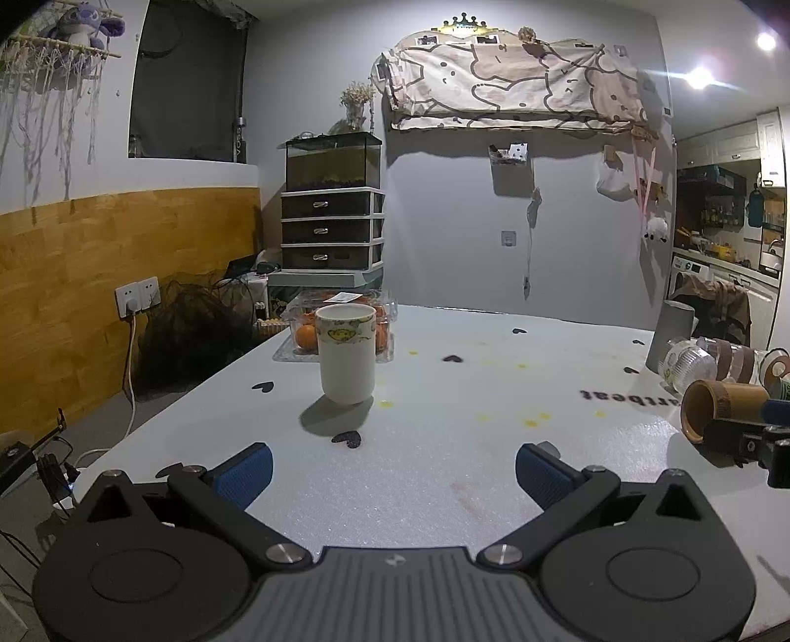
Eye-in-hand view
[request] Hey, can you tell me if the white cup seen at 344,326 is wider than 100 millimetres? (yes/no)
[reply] No.
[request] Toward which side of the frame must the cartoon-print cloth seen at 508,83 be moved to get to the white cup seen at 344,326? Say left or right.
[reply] Left.
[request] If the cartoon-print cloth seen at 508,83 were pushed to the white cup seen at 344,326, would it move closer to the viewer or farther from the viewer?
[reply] Closer.
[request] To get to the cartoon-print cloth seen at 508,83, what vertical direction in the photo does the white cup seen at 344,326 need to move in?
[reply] Up.
